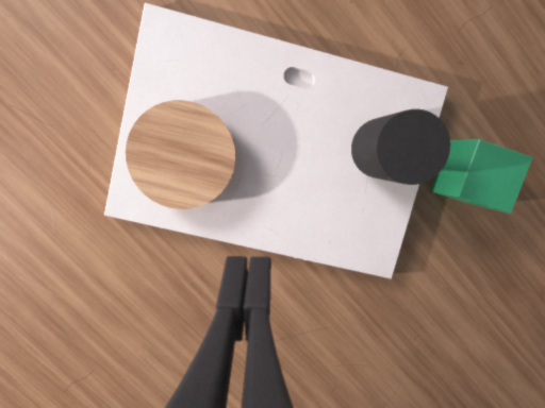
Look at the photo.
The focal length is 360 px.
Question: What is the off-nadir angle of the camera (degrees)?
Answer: 9

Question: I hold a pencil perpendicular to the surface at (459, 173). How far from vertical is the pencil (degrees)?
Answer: 90

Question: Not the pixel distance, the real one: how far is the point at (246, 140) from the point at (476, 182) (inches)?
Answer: 5

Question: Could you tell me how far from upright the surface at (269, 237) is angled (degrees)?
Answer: 90

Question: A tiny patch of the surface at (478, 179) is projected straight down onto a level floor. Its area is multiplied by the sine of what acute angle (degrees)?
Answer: 90

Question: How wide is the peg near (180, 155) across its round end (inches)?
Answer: 2

